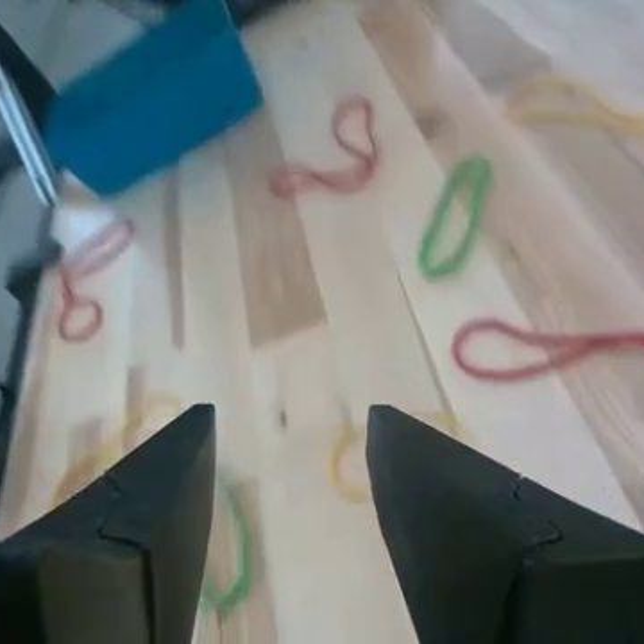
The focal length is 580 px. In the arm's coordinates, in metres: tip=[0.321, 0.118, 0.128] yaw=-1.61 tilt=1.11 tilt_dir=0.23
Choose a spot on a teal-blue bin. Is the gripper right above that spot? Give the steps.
Teal-blue bin: pixel (161, 97)
Where the gripper would land: (456, 601)
Gap right in the image ≈ -0.130 m
Gap up in the image ≈ 0.369 m
Image right, in the arm's axes = (cos(yaw), sin(yaw)) = (cos(-1.61), sin(-1.61)) = (-0.039, -0.999)
Image up, in the arm's axes = (-sin(yaw), cos(yaw)) = (0.999, -0.039)
Move = gap right × image right + gap up × image up = -0.130 × (-0.039, -0.999) + 0.369 × (0.999, -0.039) = (0.374, 0.115) m
New position = tip + move = (0.321, 0.118) + (0.374, 0.115) = (0.695, 0.233) m
Length of the move = √(0.374² + 0.115²) = 0.391 m
Lined up (within 0.02 m)? 0.391 ≥ 0.02, so no
